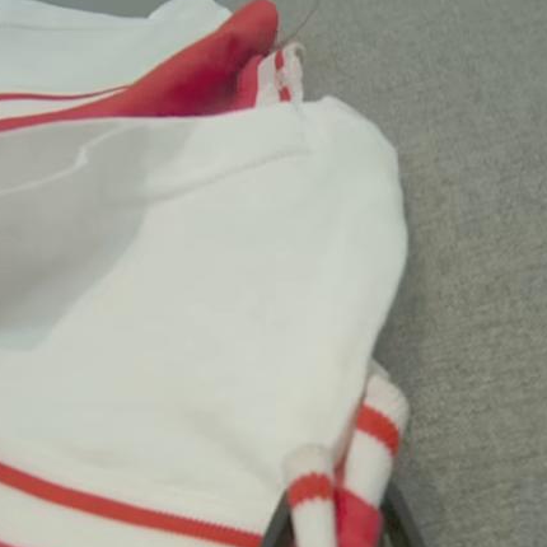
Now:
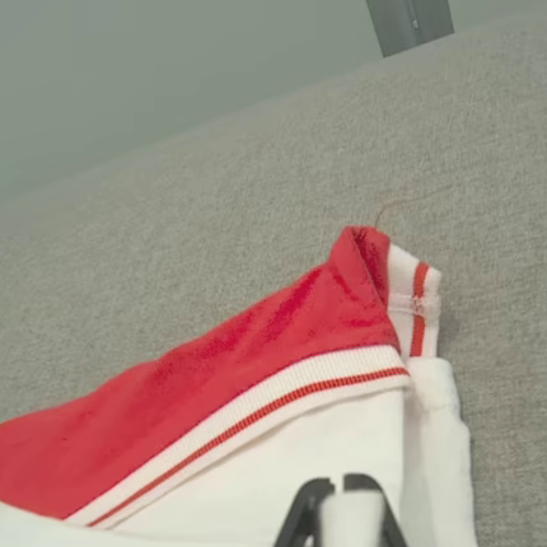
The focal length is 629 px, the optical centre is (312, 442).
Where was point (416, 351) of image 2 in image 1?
moved
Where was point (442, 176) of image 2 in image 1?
hidden
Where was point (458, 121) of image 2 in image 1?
hidden
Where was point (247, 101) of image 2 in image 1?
hidden
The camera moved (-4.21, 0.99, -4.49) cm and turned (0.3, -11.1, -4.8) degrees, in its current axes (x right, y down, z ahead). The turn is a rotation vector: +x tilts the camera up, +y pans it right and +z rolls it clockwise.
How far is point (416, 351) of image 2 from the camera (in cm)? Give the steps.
Same point in image 1: it moved, so can't triangulate
Estimated depth ≈ 18.2 cm
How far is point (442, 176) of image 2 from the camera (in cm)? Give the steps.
Same point in image 1: hidden, so can't triangulate
Estimated depth ≈ 24.2 cm
